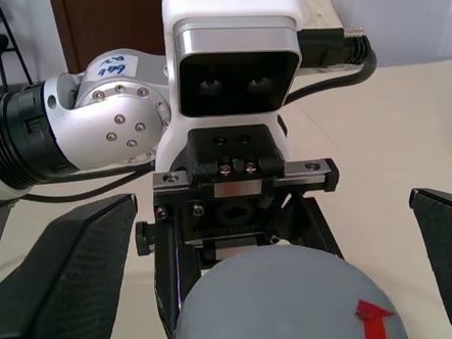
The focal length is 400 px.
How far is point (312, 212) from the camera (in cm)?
16.6
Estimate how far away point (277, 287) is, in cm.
7.8
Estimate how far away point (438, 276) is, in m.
0.090
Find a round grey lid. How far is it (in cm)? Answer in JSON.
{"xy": [269, 332], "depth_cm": 7.0}
